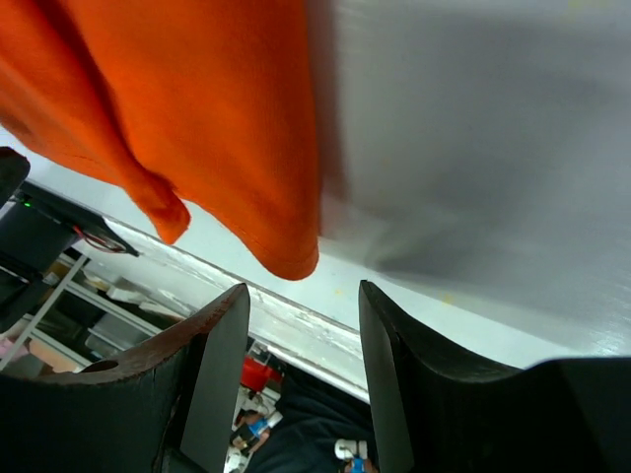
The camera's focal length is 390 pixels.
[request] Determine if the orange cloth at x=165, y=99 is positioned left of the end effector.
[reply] yes
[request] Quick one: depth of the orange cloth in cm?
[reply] 9.0 cm
